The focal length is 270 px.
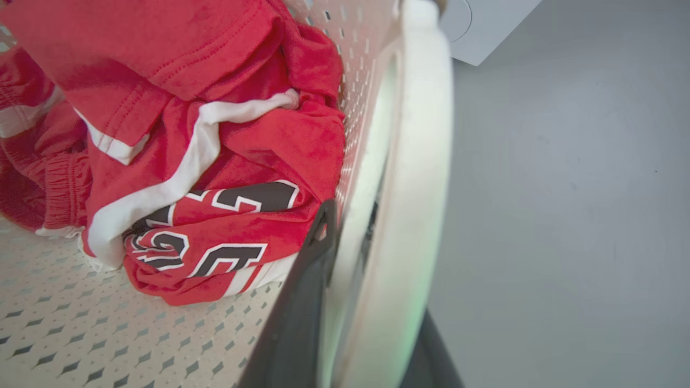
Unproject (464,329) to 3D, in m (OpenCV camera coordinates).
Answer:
(0.180, 0.200, 0.384)

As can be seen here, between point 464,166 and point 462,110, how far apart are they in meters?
0.10

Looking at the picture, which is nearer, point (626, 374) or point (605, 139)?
point (626, 374)

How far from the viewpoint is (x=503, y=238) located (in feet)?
1.39

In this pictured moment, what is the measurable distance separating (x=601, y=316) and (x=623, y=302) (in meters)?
0.05

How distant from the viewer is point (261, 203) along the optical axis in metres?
0.17

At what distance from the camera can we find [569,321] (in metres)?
0.40

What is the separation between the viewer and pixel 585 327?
1.293 feet

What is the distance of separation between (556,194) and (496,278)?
18.6 centimetres

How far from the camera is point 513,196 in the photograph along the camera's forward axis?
0.44 m

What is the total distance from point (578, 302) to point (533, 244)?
0.11 m

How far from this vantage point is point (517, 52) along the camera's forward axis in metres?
0.49

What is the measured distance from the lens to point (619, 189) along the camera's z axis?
454mm

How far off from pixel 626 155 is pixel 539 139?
178 mm

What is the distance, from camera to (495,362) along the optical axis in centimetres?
37.4

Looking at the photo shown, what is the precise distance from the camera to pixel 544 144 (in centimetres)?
46.1

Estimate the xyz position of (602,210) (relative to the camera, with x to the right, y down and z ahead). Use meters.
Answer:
(0.452, 0.031, 0.443)

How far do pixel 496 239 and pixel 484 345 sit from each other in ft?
0.52

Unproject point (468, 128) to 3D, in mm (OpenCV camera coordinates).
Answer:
(218, -111, 458)
